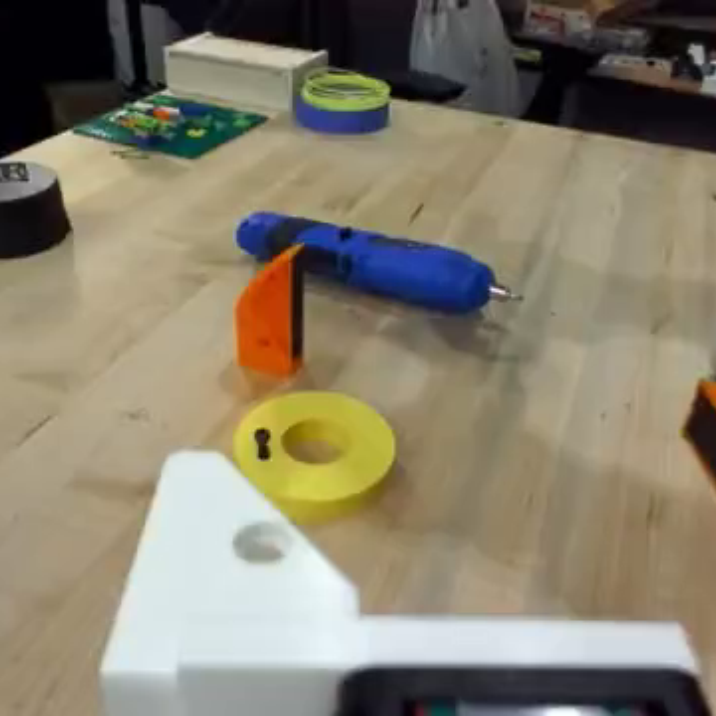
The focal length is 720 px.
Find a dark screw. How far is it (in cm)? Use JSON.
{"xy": [261, 434], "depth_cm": 38.3}
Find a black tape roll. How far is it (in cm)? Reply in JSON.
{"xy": [4, 195], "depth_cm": 57.2}
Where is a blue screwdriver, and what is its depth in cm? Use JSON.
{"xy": [414, 271], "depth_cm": 52.5}
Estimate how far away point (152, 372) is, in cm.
46.8
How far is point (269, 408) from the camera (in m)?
0.420
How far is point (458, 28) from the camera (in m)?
1.549
